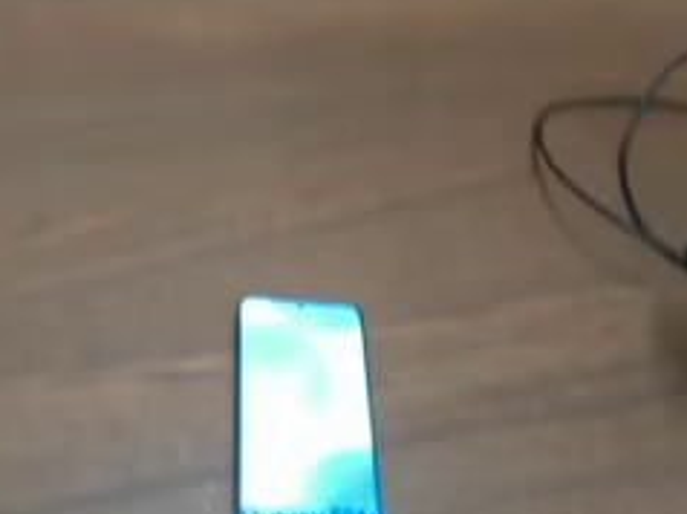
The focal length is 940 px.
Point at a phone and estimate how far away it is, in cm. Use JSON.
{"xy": [307, 489], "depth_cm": 48.9}
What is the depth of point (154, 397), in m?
0.52
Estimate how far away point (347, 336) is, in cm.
55.4
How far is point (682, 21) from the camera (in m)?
0.85
